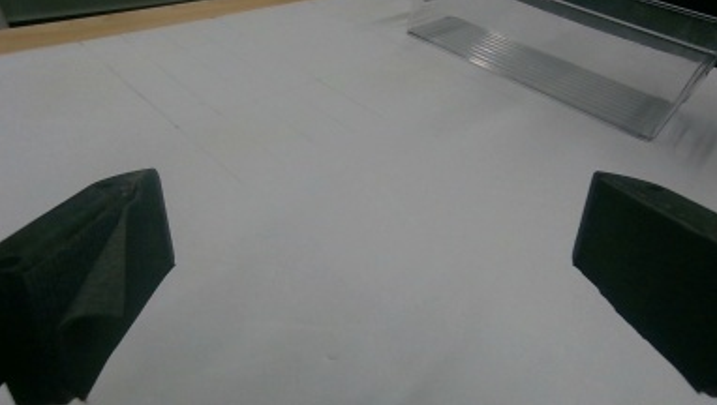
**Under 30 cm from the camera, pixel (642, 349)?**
yes

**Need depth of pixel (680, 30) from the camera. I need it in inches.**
Looks like 11.5 in.

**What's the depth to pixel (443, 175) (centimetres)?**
Roughly 26.2 cm from the viewpoint.

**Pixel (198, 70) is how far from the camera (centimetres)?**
Pixel (198, 70) sits about 31.9 cm away.

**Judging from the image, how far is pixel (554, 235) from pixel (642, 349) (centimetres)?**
It's about 7.1 cm.

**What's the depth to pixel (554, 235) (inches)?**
Depth: 9.2 in.

